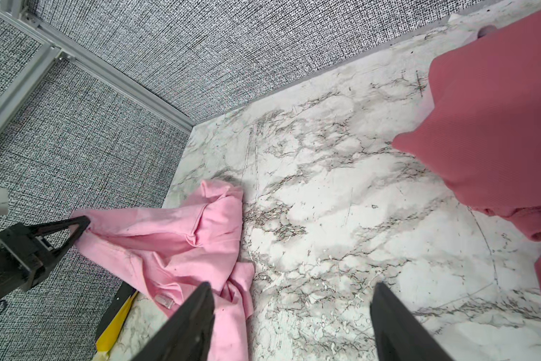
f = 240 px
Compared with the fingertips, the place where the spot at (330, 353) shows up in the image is lower.
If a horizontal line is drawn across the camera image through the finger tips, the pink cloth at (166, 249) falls above it.
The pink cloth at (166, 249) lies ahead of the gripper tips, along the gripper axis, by 27 cm.
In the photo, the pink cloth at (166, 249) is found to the left of the gripper.
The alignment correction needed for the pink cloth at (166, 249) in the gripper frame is 23 cm to the left and 26 cm down.
